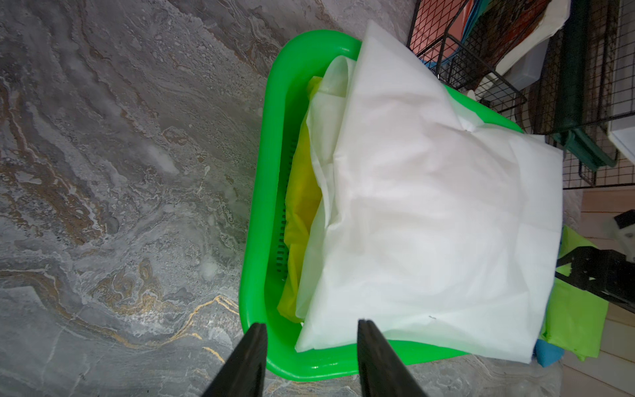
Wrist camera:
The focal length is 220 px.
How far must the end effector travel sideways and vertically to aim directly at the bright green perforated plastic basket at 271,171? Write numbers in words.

Three centimetres to the left / three centimetres up.

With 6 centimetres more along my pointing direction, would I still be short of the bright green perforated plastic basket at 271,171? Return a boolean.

True

